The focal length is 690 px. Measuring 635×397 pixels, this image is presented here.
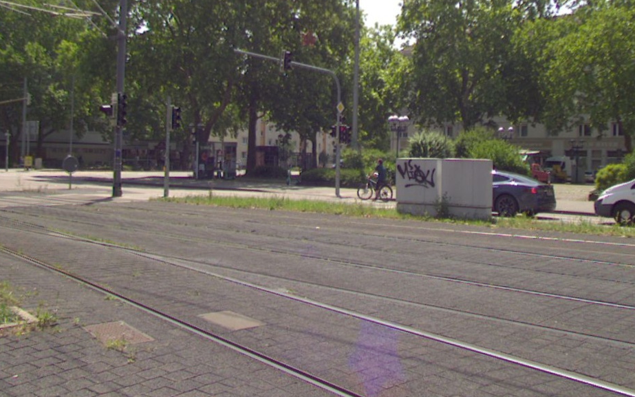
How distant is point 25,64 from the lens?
231 ft

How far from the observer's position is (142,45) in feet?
142

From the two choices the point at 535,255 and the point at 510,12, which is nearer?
the point at 535,255

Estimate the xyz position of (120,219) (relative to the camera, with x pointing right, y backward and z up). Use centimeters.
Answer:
(-421, -1468, -44)

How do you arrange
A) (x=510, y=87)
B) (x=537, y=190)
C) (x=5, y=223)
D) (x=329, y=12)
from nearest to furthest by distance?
(x=5, y=223) → (x=537, y=190) → (x=329, y=12) → (x=510, y=87)

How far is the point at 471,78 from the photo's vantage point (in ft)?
243

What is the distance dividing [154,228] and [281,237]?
8.38 ft

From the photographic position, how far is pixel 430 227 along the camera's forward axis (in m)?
14.8

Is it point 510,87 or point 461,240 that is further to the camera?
point 510,87

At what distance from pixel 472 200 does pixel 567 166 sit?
55.2 m

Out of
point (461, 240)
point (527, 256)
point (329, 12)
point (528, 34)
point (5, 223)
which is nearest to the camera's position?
point (527, 256)

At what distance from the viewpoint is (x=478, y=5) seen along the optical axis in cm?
6472

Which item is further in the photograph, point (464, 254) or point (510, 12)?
point (510, 12)

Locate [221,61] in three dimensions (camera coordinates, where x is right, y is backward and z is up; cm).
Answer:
(-584, -4101, 807)

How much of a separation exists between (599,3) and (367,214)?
47496 mm

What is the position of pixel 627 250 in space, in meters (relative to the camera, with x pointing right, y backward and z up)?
(5.16, -11.67, -0.81)

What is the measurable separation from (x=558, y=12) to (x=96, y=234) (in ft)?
210

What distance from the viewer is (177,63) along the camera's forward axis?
153ft

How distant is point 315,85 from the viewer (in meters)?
49.5

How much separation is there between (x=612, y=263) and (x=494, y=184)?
6531 millimetres

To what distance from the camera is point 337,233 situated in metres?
12.9

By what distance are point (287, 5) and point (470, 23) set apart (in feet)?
102

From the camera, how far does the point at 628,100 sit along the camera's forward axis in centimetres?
5158
